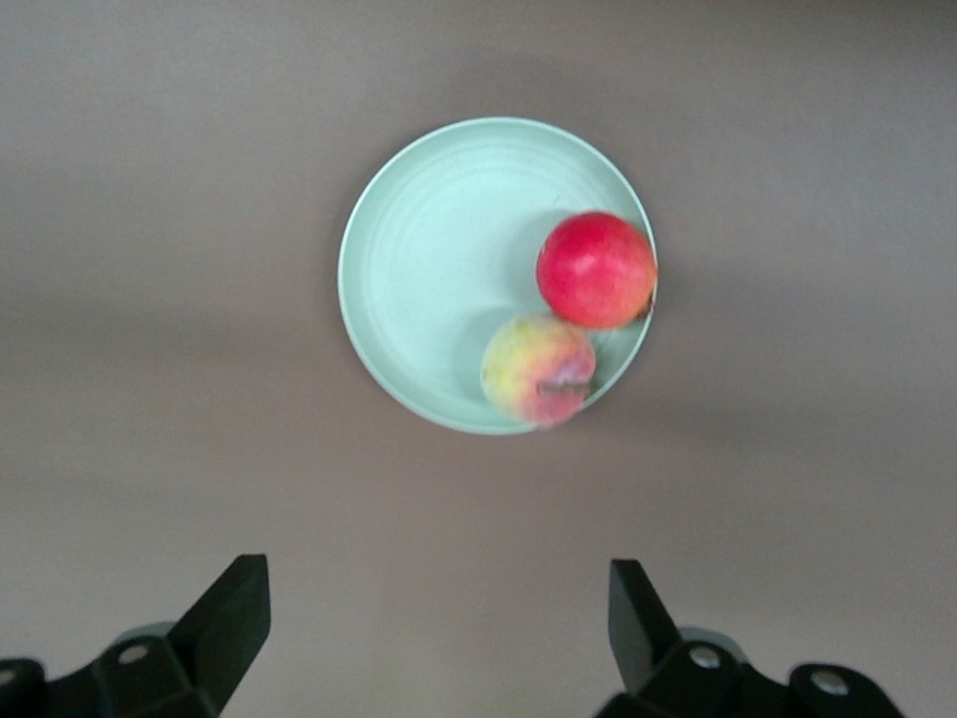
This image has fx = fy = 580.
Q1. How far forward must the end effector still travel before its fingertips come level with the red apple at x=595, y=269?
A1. ~21.5 centimeters

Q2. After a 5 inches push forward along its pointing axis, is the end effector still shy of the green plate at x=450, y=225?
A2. yes

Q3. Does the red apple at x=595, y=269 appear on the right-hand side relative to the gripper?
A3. yes

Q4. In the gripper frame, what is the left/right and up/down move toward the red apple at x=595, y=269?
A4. 8.5 centimeters to the right; 9.3 centimeters up

